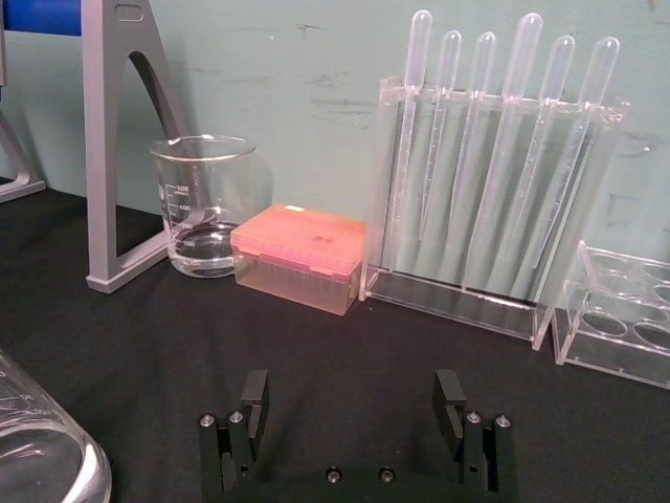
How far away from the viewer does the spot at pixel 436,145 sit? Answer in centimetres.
~35.3 cm
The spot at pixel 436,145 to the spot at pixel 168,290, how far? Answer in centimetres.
~27.1 cm
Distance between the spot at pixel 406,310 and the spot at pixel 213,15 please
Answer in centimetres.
~32.9 cm
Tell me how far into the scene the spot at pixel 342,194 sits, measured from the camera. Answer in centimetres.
~41.5 cm
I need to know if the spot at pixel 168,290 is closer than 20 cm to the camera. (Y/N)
N
